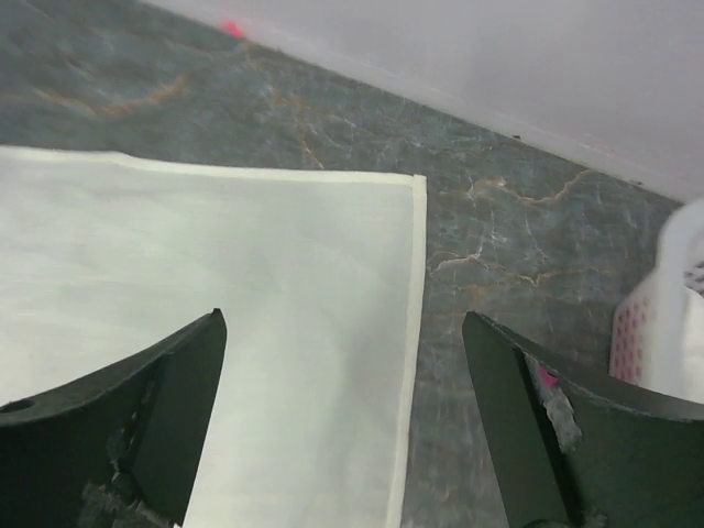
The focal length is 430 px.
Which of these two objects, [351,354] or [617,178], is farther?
[617,178]

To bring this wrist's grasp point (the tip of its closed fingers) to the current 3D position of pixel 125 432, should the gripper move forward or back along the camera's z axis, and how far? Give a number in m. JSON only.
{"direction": "back", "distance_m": 0.065}

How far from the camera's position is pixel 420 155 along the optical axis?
0.346 meters

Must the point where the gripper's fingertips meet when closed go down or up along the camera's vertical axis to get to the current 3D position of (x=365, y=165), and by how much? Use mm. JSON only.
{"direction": "up", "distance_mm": 100}

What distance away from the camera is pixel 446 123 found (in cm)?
35.5

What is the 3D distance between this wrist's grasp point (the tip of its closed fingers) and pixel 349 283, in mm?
165

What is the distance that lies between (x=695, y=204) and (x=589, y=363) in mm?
130

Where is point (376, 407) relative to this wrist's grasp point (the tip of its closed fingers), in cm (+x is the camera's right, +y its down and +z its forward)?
(2.0, 7.6, 14.2)

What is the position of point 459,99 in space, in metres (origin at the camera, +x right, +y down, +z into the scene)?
(0.090, -0.137, 0.354)

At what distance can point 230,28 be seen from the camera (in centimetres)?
37.4

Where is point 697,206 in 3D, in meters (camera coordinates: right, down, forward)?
(0.183, -0.031, 0.224)

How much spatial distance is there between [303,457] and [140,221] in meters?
0.207

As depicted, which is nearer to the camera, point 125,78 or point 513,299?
point 513,299

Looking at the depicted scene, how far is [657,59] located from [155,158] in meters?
0.354

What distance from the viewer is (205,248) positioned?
0.318 meters

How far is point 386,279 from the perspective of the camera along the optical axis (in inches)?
12.44

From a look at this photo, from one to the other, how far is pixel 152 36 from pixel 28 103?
11.5cm

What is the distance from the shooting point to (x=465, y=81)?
1.111 ft

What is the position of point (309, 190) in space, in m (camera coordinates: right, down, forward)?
(-0.031, -0.058, 0.334)

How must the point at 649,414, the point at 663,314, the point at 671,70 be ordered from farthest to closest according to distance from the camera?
the point at 671,70 > the point at 663,314 > the point at 649,414

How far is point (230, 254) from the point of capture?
1.040ft

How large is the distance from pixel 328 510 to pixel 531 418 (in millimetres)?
220

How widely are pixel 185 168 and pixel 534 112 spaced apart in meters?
0.279

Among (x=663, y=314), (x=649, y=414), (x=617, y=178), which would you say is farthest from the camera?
(x=617, y=178)

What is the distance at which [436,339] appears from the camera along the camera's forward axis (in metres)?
0.305

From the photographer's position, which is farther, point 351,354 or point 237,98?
point 237,98

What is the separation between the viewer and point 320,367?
29.7cm
